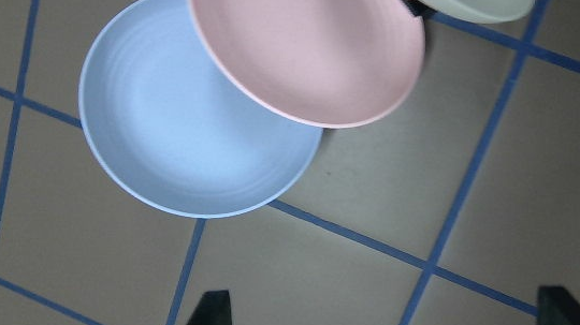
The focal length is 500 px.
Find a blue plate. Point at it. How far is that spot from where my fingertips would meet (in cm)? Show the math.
Where the fingertips would meet: at (380, 298), depth ~ 16.0 cm
Blue plate: at (175, 134), depth ~ 47.4 cm
Ahead = object depth - fingertip depth = 47.4 - 16.0 = 31.4 cm
Right of the fingertips ~ -17.1 cm
Down from the fingertips ~ -4.4 cm
Straight-line distance = sqrt(ahead**2 + right**2 + down**2) = sqrt(31.4**2 + (-17.1)**2 + (-4.4)**2) = 36.0 cm
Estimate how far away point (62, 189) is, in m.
0.553
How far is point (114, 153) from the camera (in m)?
0.430
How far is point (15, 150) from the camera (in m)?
0.553
